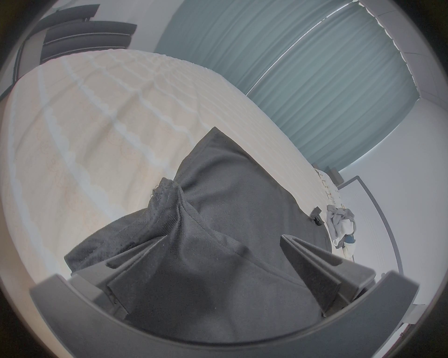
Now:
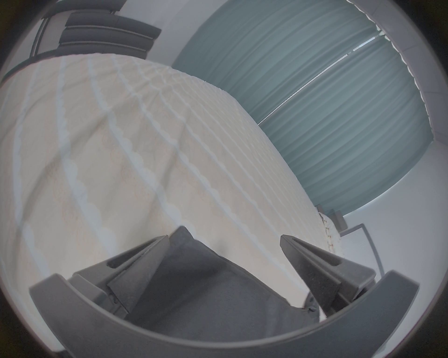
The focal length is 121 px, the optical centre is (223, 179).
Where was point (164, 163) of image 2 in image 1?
[194, 105]
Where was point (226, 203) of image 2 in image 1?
[233, 129]
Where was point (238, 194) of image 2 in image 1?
[240, 127]
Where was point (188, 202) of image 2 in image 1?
[213, 123]
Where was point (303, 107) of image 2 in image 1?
[285, 74]
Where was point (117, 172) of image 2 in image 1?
[173, 105]
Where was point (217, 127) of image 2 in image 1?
[215, 92]
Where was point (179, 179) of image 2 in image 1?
[205, 113]
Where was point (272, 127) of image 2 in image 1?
[259, 96]
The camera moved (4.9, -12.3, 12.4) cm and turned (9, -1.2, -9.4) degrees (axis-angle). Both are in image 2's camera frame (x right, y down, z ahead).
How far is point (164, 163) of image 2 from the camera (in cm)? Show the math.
Same point in image 1: (194, 105)
Lens distortion: too large to triangulate
Estimated depth ≈ 16.5 cm
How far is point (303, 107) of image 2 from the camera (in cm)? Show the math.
Same point in image 1: (285, 74)
Lens distortion: too large to triangulate
Estimated depth ≈ 107.7 cm
